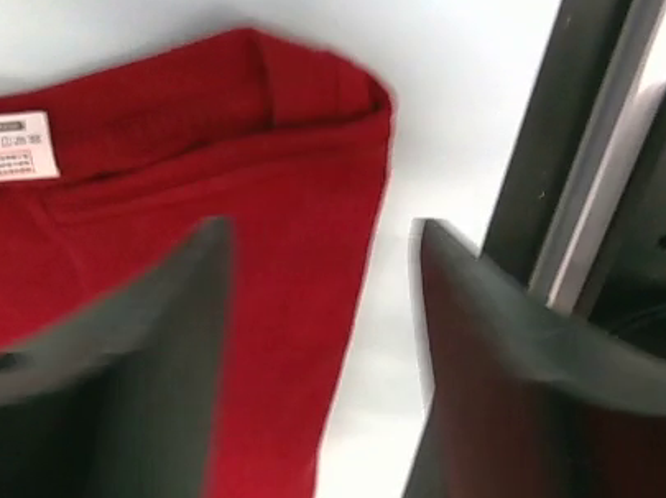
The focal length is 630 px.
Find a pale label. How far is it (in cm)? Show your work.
Pixel: (4, 148)
Edge pixels: (3, 115), (9, 181)
Size in pixels = √((9 - 3)² + (181 - 115)²) = 66 px
Actual size ≈ 2.4 cm
Distance from the camera = focal length × actual size / size in pixels = 630 × 2.4 / 66 = 22.9 cm
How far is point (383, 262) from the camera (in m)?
0.243
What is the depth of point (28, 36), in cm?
21.2
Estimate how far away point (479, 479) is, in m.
0.095
